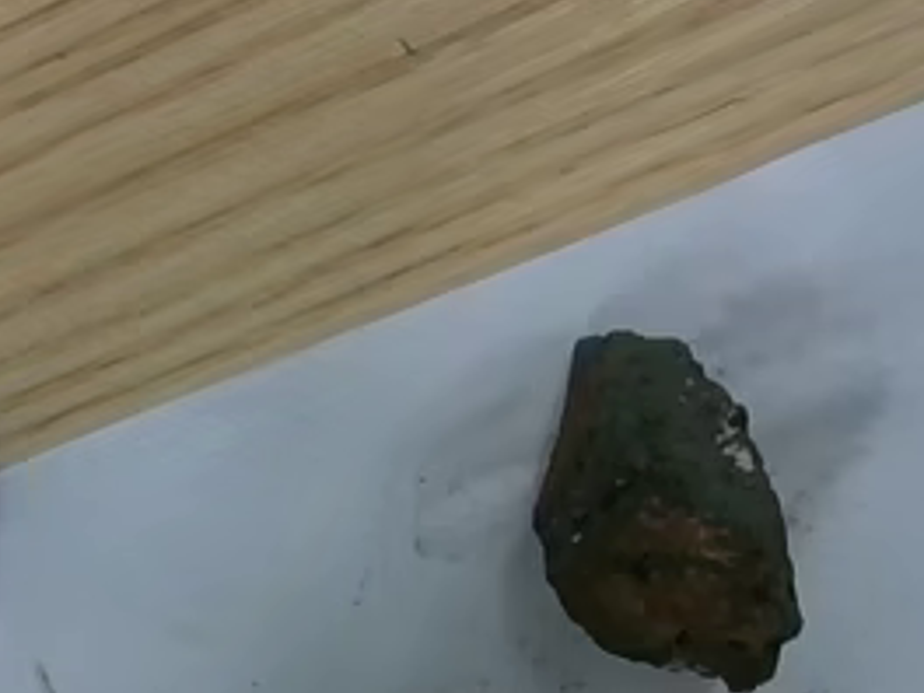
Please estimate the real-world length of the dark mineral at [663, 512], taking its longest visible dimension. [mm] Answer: 28 millimeters, roughly.
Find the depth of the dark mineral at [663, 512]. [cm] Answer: The camera is 10.4 centimeters from the dark mineral at [663, 512].
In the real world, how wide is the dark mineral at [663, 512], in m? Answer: roughly 0.018 meters
